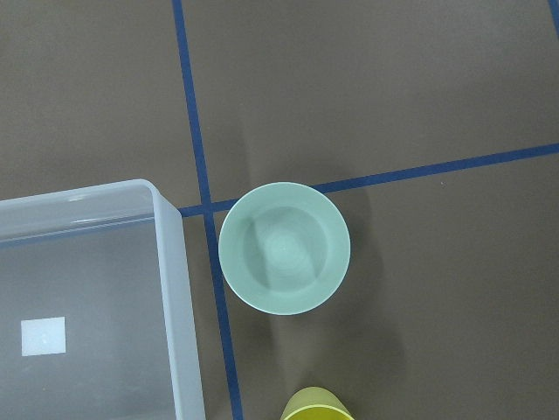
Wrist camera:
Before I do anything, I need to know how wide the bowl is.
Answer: Something like 120 mm.
